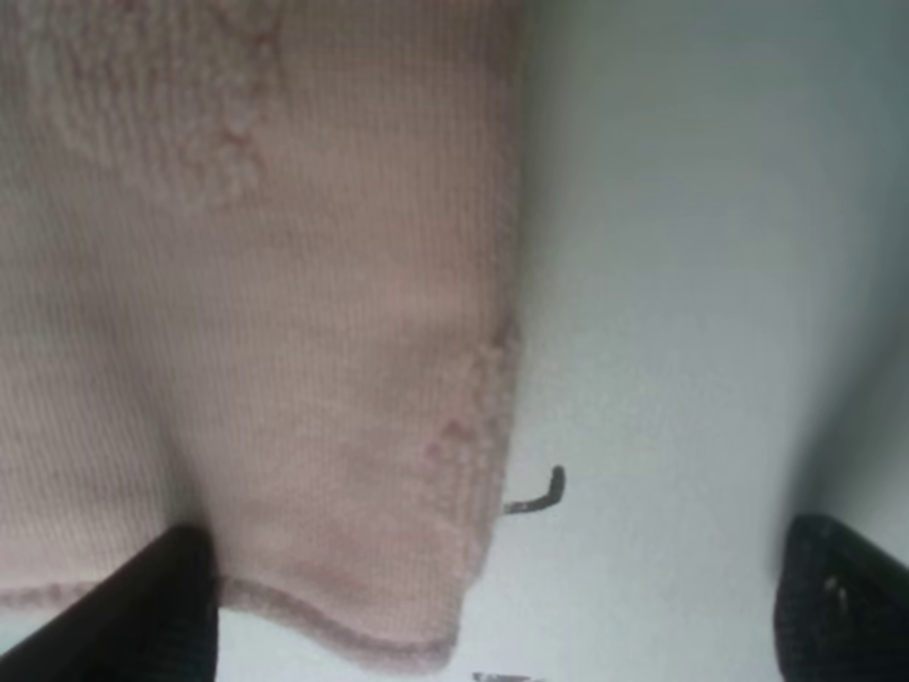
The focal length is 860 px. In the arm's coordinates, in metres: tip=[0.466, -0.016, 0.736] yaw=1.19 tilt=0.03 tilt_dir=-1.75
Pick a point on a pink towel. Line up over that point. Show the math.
Pink towel: at (284, 355)
Spot straight below the gripper: (485, 556)
Error right in the picture: about -0.025 m
Error up in the picture: about 0.033 m
Picture right, in the arm's axes = (cos(yaw), sin(yaw)) = (cos(1.19), sin(1.19)) = (0.372, 0.928)
Picture up, in the arm's axes = (-sin(yaw), cos(yaw)) = (-0.928, 0.372)
Move = error right * picture right + error up * picture up = -0.025 * (0.372, 0.928) + 0.033 * (-0.928, 0.372) = (-0.040, -0.011) m
Goal = tip + move = (0.466, -0.016) + (-0.040, -0.011) = (0.426, -0.027) m
Length of the move = sqrt((-0.040)^2 + (-0.011)^2) = 0.041 m
Lined up to begin with (within 0.02 m)? 0.041 >= 0.02, so no
